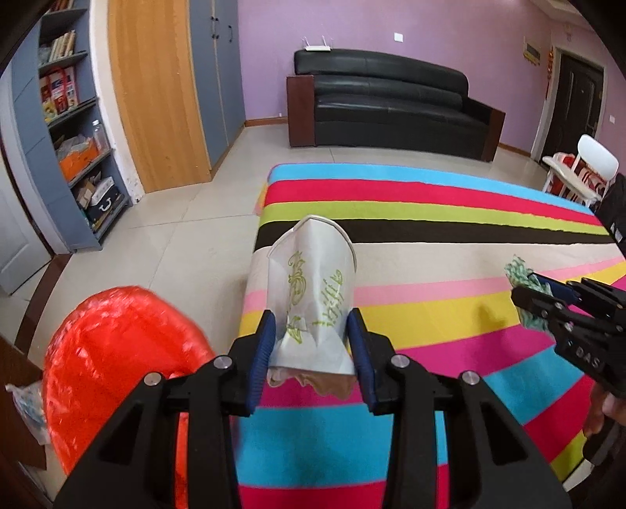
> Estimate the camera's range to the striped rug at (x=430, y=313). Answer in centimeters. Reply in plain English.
The camera sees the striped rug at (x=430, y=313) at a depth of 20.0 centimeters.
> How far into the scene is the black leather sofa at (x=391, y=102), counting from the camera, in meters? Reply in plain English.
The depth of the black leather sofa at (x=391, y=102) is 1.441 meters.
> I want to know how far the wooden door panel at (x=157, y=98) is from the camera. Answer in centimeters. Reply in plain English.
Seen from the camera, the wooden door panel at (x=157, y=98) lies at a depth of 85.8 centimeters.
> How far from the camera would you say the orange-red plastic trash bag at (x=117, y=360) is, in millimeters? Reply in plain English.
From where the picture was taken, the orange-red plastic trash bag at (x=117, y=360) is about 228 millimeters away.
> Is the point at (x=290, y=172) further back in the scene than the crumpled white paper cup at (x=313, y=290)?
Yes.
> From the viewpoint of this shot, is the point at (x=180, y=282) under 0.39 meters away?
No.
